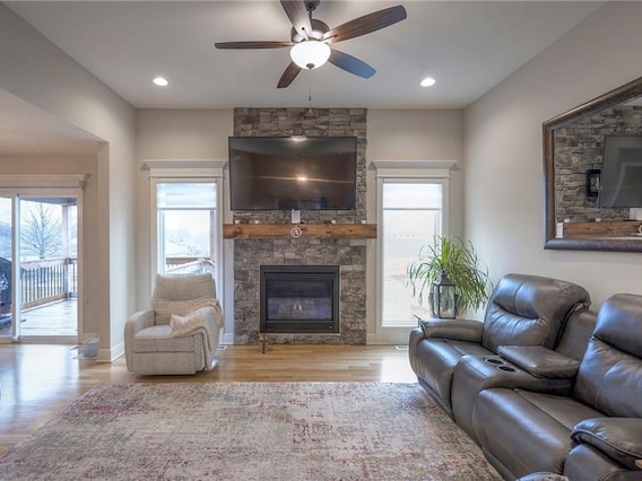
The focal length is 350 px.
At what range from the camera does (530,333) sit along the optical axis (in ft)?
8.48

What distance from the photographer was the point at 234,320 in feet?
14.9

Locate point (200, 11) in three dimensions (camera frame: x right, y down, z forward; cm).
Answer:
(-88, -167, 253)

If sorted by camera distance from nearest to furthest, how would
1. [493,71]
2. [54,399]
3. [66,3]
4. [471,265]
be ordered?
1. [66,3]
2. [54,399]
3. [493,71]
4. [471,265]

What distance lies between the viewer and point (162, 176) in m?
4.48

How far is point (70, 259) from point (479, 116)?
221 inches

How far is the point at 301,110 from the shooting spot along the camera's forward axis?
4.52m

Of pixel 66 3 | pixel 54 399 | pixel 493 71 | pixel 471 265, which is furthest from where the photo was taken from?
pixel 471 265

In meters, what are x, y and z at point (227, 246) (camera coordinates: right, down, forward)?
(-1.22, 0.08, 4.54)

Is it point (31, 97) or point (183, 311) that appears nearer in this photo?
point (31, 97)

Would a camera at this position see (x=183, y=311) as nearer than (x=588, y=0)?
No

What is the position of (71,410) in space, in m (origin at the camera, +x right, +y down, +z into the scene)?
(-2.00, 1.36, 2.74)

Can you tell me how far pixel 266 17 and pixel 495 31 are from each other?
184 centimetres

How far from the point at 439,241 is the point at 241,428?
3.31 m

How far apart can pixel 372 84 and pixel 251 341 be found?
11.2 ft

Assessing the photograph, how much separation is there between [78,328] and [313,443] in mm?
3773

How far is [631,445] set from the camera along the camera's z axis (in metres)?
1.32

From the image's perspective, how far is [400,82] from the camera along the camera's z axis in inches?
150

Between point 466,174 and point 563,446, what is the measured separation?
3.61 metres

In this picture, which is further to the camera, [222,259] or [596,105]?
[222,259]

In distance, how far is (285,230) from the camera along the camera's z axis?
4370mm

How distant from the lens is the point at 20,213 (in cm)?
451

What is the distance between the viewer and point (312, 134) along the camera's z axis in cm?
450
